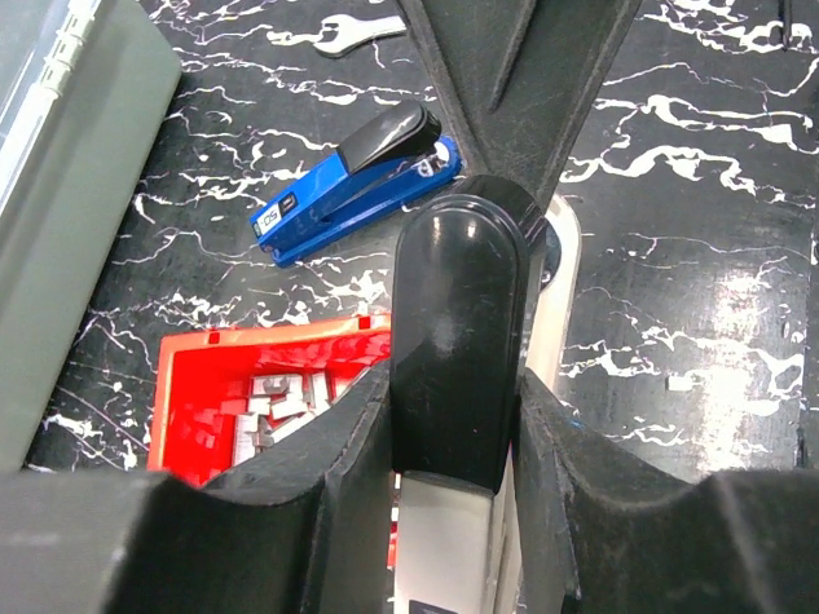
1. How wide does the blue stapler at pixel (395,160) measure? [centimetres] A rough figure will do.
About 6 cm.
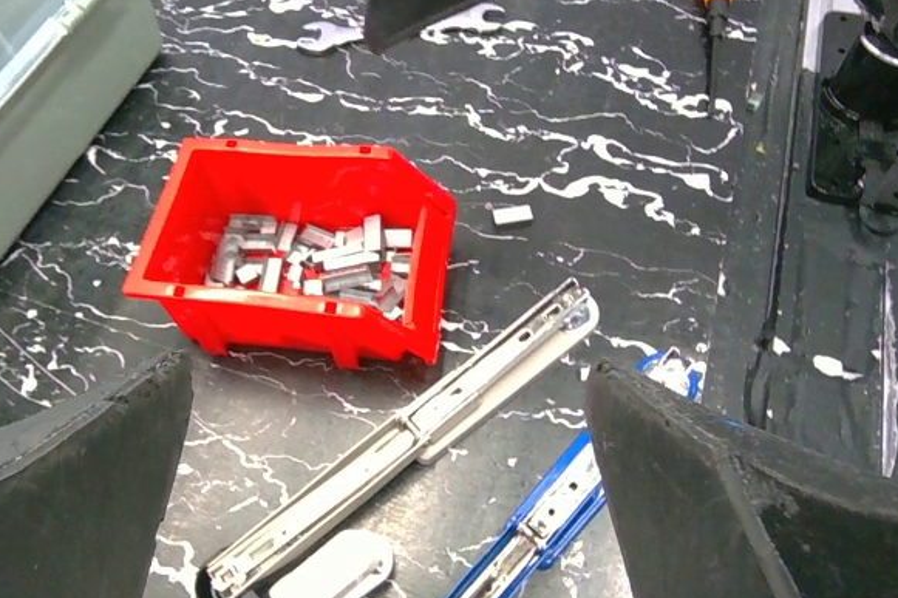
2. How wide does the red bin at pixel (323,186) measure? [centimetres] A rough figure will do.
About 13 cm.
